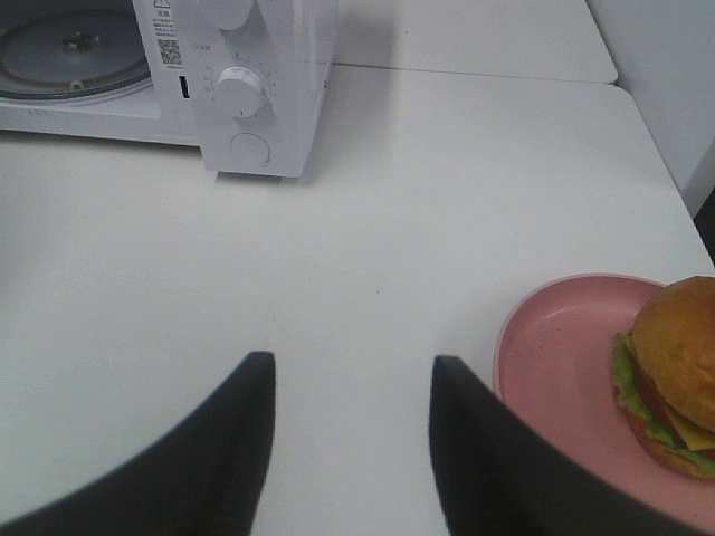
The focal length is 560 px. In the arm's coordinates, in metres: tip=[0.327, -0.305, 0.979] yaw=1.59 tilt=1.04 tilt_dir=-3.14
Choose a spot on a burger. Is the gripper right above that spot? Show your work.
Burger: pixel (676, 374)
Where the gripper would land: below the image
Error right in the image ≈ 0.173 m
Error up in the image ≈ 0.091 m
Image right, in the arm's axes = (cos(yaw), sin(yaw)) = (cos(1.59), sin(1.59)) = (-0.019, 1.000)
Image up, in the arm's axes = (-sin(yaw), cos(yaw)) = (-1.000, -0.019)
Move = error right × image right + error up × image up = 0.173 × (-0.019, 1.000) + 0.091 × (-1.000, -0.019) = (-0.094, 0.171) m
Goal = tip + move = (0.327, -0.305) + (-0.094, 0.171) = (0.233, -0.134) m
Distance to move = √((-0.094)² + 0.171²) = 0.195 m
Lined up (within 0.02 m)? 0.195 ≥ 0.02, so no
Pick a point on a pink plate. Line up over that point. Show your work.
Pink plate: pixel (559, 357)
Where the gripper would land: below the image
Error right in the image ≈ 0.148 m
Error up in the image ≈ 0.140 m
Image right, in the arm's axes = (cos(yaw), sin(yaw)) = (cos(1.59), sin(1.59)) = (-0.019, 1.000)
Image up, in the arm's axes = (-sin(yaw), cos(yaw)) = (-1.000, -0.019)
Move = error right × image right + error up × image up = 0.148 × (-0.019, 1.000) + 0.140 × (-1.000, -0.019) = (-0.143, 0.145) m
Goal = tip + move = (0.327, -0.305) + (-0.143, 0.145) = (0.184, -0.160) m
Distance to move = √((-0.143)² + 0.145²) = 0.204 m
Lined up before moving (within 0.02 m)? 0.204 ≥ 0.02, so no
